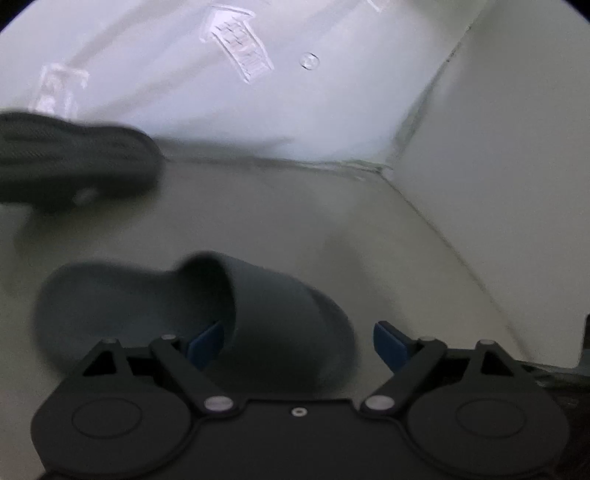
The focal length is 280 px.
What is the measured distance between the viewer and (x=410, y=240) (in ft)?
1.289

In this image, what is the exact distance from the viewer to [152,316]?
0.523 feet

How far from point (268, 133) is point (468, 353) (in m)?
0.442

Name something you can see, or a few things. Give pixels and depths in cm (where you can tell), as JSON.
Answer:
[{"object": "grey slide", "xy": [206, 313]}, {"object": "floor", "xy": [332, 221], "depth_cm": 33.5}]

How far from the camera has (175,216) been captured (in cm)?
23.6

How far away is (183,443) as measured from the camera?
0.142 feet

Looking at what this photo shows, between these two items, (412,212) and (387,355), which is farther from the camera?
(412,212)

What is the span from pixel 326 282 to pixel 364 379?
9.8 centimetres

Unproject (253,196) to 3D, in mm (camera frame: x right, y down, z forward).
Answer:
(-56, -67, 304)

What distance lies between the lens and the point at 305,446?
0.046 metres

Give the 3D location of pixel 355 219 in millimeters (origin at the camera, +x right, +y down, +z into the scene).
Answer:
(71, -48, 361)

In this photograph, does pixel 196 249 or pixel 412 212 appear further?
pixel 412 212

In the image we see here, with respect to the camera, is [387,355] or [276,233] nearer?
[387,355]

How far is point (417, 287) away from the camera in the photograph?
31.6 centimetres

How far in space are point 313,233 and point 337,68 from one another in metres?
0.308

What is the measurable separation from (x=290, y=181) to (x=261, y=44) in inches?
8.31

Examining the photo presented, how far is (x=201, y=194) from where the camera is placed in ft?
0.891

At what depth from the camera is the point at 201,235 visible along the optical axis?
0.233m
